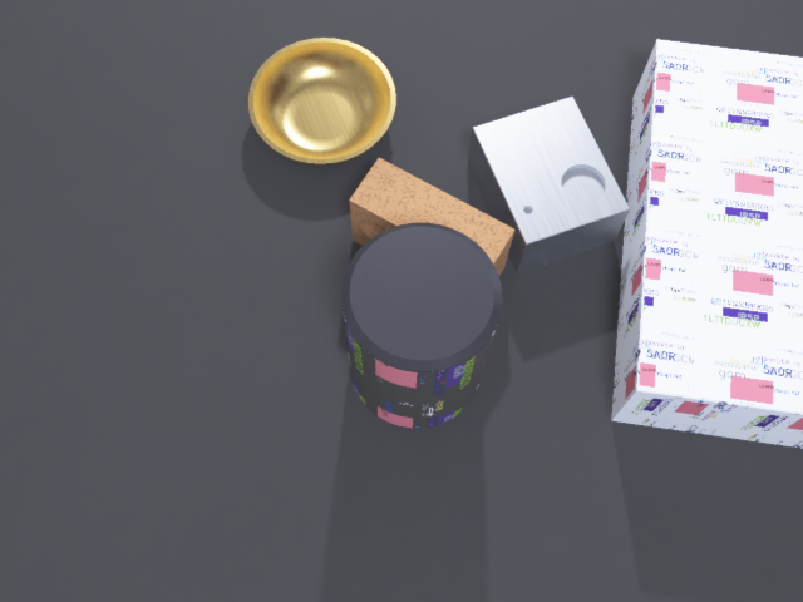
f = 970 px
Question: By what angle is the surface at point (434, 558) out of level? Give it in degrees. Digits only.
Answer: 0

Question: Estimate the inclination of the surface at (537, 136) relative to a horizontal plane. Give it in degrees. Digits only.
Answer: 0

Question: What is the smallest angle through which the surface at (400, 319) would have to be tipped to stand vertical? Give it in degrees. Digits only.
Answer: 90

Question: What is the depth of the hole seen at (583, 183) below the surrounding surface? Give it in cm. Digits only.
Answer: 0.4

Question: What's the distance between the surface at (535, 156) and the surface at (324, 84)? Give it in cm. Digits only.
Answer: 14.8

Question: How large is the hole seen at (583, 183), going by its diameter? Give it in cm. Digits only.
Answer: 2.5

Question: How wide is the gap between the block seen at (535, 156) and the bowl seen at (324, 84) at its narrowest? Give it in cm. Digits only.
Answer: 4.9

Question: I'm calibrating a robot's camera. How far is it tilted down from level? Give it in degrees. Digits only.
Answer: 68

